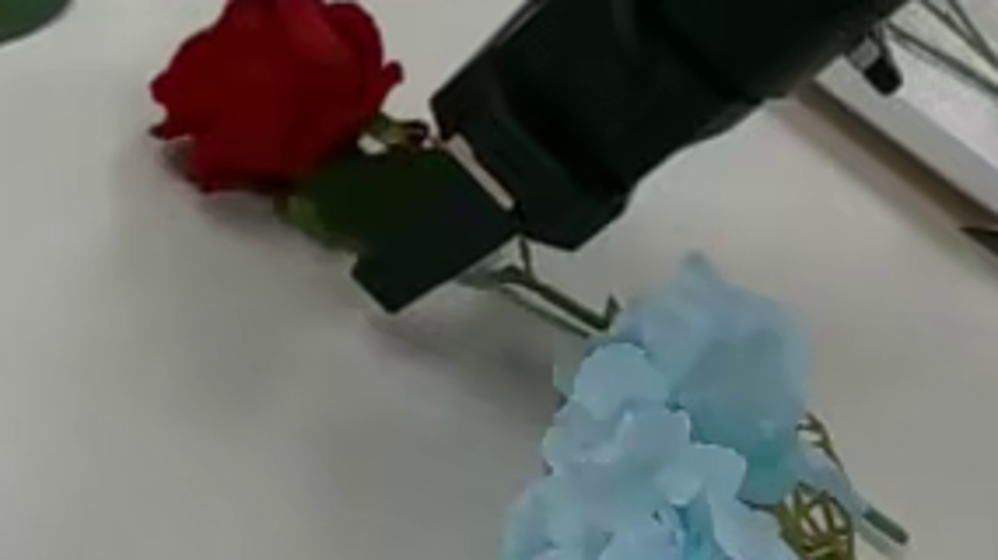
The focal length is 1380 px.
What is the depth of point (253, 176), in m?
0.460
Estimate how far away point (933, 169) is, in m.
0.744
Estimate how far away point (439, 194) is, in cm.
41.4
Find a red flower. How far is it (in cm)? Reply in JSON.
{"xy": [274, 85], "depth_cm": 44.0}
